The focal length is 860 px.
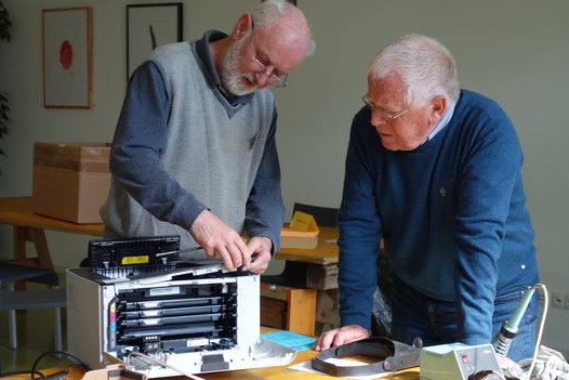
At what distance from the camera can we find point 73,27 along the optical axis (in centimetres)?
688

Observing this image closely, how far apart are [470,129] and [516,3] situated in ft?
10.5

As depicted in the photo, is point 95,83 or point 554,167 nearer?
point 554,167

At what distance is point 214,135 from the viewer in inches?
82.5

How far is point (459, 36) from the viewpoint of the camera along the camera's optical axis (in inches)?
197

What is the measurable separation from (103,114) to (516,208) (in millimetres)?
5237

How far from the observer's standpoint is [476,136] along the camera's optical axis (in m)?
1.83

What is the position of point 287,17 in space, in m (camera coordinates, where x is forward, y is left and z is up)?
(2.01, -0.01, 0.40)

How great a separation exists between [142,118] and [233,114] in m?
0.25

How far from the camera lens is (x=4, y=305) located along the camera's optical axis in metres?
3.89

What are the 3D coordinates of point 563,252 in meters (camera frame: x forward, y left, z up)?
(4.73, -1.53, -0.34)

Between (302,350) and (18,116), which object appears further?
(18,116)

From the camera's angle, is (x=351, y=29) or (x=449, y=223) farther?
(x=351, y=29)

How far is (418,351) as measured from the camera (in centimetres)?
181

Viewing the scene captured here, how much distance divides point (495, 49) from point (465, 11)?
0.29 metres

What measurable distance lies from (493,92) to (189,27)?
2346 millimetres

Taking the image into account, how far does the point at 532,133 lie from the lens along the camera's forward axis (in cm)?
478

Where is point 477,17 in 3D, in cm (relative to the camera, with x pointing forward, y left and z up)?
(493, -110, 98)

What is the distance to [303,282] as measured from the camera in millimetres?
4097

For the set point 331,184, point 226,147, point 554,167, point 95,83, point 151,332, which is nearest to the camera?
point 151,332

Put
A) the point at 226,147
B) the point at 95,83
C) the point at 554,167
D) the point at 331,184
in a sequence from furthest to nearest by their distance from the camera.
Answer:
the point at 95,83
the point at 331,184
the point at 554,167
the point at 226,147

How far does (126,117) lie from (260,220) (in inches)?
16.5

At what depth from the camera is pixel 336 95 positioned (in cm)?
553
